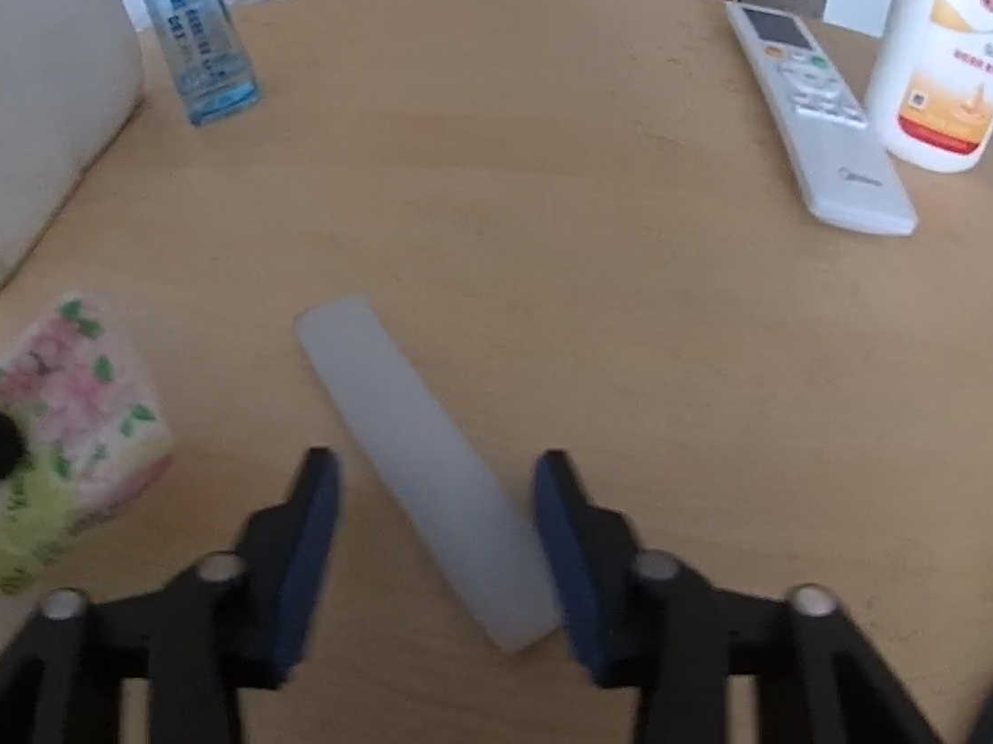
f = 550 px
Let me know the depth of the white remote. It's about 6.0in away.
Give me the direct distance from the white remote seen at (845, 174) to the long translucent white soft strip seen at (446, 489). 6.8in
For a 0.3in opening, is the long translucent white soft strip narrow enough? No.
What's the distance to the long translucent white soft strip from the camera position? 4.9in or so.
